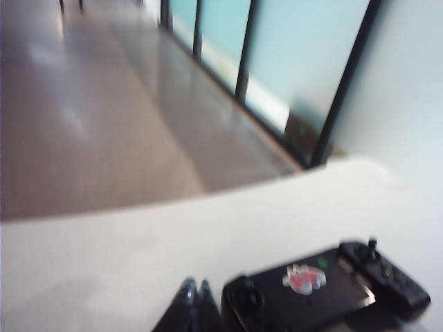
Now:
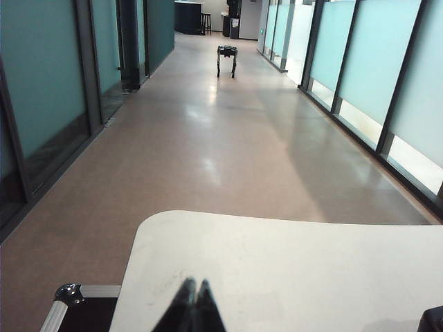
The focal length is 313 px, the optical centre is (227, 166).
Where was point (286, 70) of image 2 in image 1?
[143, 2]
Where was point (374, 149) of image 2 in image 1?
[233, 91]
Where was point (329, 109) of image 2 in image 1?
[191, 50]
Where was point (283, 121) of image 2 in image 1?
[146, 65]
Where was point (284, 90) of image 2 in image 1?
[143, 27]
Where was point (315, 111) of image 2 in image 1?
[177, 52]
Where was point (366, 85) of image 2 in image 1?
[222, 27]
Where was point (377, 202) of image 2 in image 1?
[237, 143]
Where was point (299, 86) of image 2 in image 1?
[159, 22]
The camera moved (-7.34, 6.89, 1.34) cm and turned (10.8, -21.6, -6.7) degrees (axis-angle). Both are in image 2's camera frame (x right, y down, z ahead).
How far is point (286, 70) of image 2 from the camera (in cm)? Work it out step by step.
Match in image 1: (143, 2)
Lens distortion: small
Corrected for the turn = (143, 2) rotated by (-10.8, 21.6, 6.7) degrees = (279, 72)
Parallax in x = 279 - 286 = -7 px, too small to triangulate
Depth ≈ 543.5 cm
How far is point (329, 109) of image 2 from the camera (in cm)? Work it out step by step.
Match in image 1: (191, 50)
Lens distortion: small
Corrected for the turn = (191, 50) rotated by (-10.8, 21.6, 6.7) degrees = (320, 115)
Parallax in x = 320 - 329 = -9 px, too small to triangulate
Depth ≈ 354.3 cm
